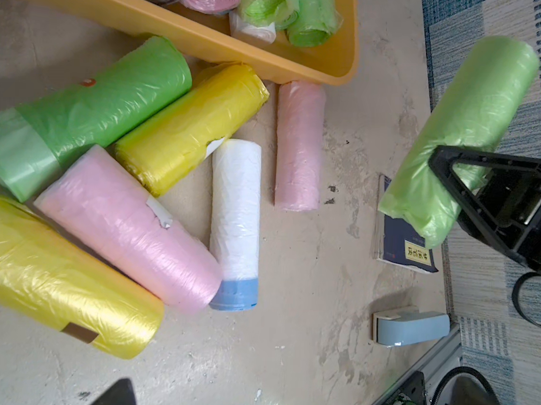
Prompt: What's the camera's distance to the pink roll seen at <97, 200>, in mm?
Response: 203 mm

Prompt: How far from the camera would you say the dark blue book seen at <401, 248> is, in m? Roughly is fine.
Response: 0.53 m

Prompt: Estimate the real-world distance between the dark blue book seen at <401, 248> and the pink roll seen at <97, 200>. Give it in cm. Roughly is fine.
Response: 45 cm

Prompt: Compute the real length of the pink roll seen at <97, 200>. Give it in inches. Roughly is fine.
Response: 5 in

